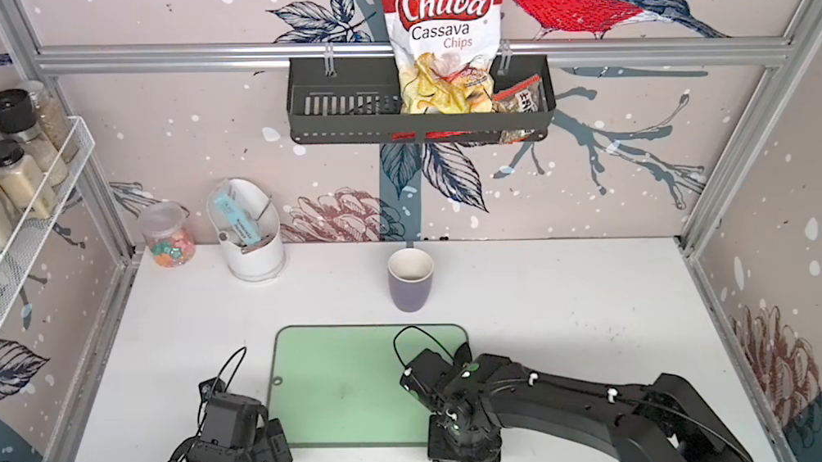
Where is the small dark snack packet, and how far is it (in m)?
(530, 96), 0.876 m
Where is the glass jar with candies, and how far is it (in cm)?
(169, 230), 114.8 cm
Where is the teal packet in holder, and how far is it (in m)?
(244, 226), 1.061 m
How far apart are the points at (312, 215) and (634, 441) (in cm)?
85.9
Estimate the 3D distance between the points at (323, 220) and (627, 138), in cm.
61.2
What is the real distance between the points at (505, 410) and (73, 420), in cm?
77.7
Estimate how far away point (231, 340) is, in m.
1.076
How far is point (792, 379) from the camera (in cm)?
98.1
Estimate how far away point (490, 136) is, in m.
0.898
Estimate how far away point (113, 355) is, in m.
1.070
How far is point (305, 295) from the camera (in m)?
1.131
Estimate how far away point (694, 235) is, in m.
1.225
